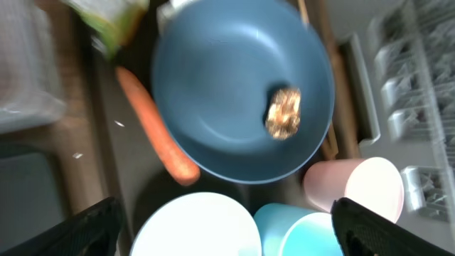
What is the depth gap between the gripper fingertips and the carrot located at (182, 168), along the approach direction only?
A. 0.057 m
B. 0.115 m
C. 0.028 m
D. 0.014 m
=> B
Is the tool tip left of the carrot?
A. Yes
B. No
=> B
Robot, how far are your fingertips from the blue cup?
A. 0.145 m
B. 0.016 m
C. 0.070 m
D. 0.033 m
=> A
